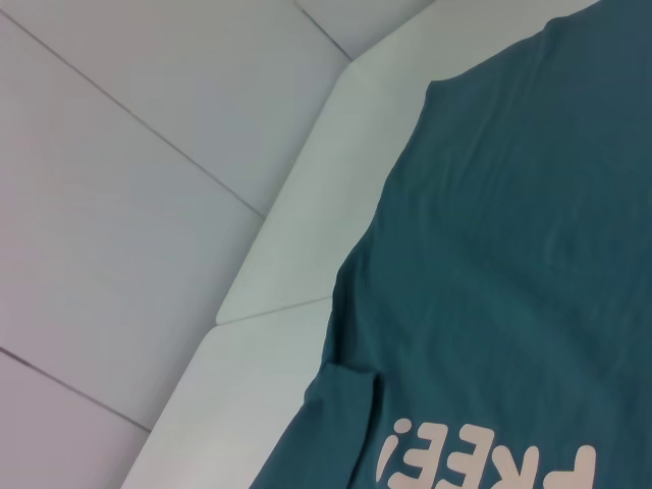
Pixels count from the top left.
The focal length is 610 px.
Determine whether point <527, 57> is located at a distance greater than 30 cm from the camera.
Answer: Yes
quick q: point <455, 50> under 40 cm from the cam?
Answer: No
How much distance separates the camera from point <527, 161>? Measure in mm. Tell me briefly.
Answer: The z-distance from the camera to point <527, 161> is 552 mm.
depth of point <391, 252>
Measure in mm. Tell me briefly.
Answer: Point <391, 252> appears at a camera distance of 638 mm.
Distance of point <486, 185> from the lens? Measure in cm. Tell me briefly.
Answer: From where the picture was taken, point <486, 185> is about 57.9 cm away.
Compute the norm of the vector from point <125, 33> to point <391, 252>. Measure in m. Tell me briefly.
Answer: The segment joining point <125, 33> and point <391, 252> has a length of 0.610 m.
